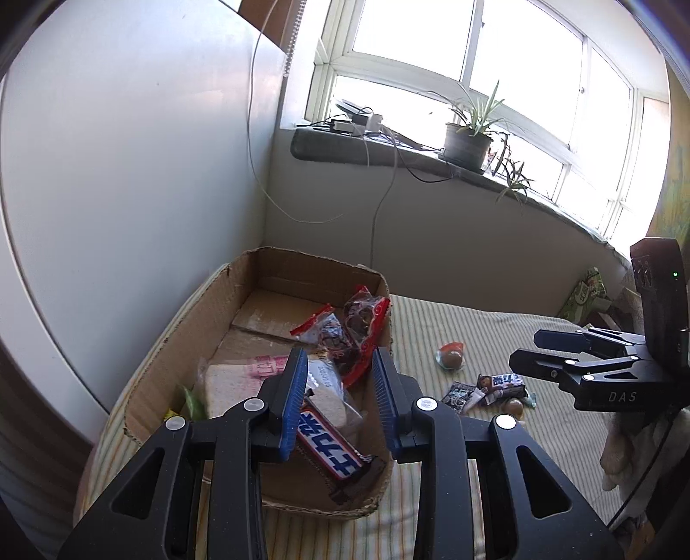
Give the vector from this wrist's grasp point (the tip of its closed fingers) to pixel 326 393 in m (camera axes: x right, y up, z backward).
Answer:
(-0.009, -0.044, -0.054)

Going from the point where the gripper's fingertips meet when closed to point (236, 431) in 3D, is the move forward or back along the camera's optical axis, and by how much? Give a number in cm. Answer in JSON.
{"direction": "back", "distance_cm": 6.6}

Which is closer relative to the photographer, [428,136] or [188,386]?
[188,386]

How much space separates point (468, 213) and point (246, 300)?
610 millimetres

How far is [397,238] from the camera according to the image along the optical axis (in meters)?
0.693

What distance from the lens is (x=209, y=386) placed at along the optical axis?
0.175 m

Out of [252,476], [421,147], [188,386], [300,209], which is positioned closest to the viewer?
[252,476]

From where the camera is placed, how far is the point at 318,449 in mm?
138

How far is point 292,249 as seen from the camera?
2.399ft

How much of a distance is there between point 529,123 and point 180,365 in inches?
71.81

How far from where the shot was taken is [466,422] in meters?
0.070

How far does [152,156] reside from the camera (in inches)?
7.44

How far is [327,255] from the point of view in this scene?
0.731 metres

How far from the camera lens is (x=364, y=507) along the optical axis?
0.105 metres

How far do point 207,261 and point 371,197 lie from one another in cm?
42.6

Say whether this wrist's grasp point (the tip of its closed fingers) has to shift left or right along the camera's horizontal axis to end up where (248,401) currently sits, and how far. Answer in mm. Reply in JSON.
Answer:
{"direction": "left", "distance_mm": 30}

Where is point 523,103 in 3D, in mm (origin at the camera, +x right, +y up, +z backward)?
(1076, 1075, -991)

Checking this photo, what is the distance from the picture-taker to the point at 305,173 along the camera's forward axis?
0.616 m

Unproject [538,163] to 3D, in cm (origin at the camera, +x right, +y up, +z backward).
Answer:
(124.9, 77.2, -118.5)

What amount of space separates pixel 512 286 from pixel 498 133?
50.1cm

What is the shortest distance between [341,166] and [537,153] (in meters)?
1.436

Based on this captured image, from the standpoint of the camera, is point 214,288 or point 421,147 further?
point 421,147

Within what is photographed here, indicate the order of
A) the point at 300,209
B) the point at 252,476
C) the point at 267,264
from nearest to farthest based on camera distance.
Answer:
the point at 252,476, the point at 267,264, the point at 300,209

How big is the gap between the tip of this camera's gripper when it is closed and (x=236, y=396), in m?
0.097

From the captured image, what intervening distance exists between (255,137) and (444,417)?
552 mm

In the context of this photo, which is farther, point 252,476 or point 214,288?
point 214,288

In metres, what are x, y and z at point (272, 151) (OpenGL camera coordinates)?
(-0.169, 0.337, -0.589)
